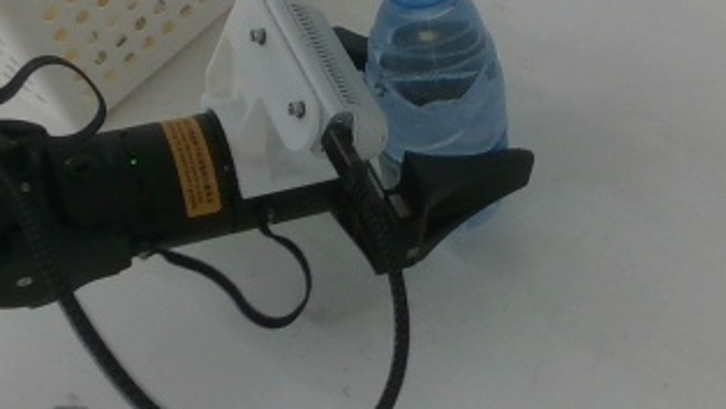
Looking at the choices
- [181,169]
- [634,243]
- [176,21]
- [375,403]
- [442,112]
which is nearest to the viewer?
[181,169]

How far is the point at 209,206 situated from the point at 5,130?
84 mm

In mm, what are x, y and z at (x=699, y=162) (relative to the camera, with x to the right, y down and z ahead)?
(174, -22, 545)

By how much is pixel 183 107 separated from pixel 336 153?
0.230 metres

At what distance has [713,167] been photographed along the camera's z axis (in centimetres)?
54.2

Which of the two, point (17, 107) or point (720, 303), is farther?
point (17, 107)

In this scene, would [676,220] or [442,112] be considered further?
[676,220]

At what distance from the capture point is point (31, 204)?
1.277 ft

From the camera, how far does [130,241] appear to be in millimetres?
422

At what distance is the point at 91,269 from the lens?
42.1 centimetres

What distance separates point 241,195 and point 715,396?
0.751 ft

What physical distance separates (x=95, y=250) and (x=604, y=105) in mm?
296

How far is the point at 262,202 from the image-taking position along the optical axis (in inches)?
17.37

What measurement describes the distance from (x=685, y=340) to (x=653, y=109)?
14.2 centimetres

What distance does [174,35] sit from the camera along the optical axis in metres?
0.621

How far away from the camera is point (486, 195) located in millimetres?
472

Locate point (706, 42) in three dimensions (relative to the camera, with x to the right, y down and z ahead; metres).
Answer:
(0.193, -0.091, 0.594)

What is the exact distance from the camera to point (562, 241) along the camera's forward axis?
0.525 m

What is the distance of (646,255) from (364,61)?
16.9 centimetres

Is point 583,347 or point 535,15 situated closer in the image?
point 583,347

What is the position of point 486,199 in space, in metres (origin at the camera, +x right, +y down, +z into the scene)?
(0.056, -0.002, 0.476)

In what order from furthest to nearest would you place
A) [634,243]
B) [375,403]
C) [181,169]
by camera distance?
[634,243]
[375,403]
[181,169]

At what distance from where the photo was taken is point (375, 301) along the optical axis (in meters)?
0.516
